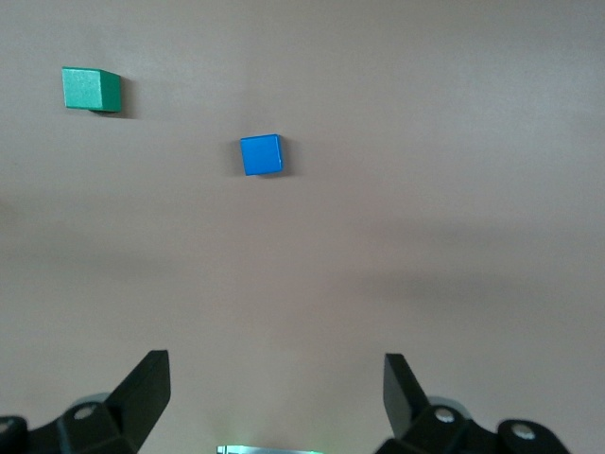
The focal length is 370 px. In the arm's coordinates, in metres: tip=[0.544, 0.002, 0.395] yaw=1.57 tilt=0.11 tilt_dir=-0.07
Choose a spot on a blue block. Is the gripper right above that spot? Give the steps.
Blue block: at (261, 150)
Spot straight below the gripper: (296, 210)
Gap right in the image ≈ -0.044 m
Gap up in the image ≈ 0.088 m
Image right, in the arm's axes = (cos(yaw), sin(yaw)) = (cos(1.57), sin(1.57)) = (0.001, 1.000)
Image up, in the arm's axes = (-sin(yaw), cos(yaw)) = (-1.000, 0.001)
Move = gap right * image right + gap up * image up = -0.044 * (0.001, 1.000) + 0.088 * (-1.000, 0.001) = (-0.088, -0.044) m
Goal = tip + move = (0.544, 0.002) + (-0.088, -0.044) = (0.456, -0.042) m
Length of the move = sqrt((-0.088)^2 + (-0.044)^2) = 0.098 m
Lined up (within 0.02 m)? 0.098 >= 0.02, so no
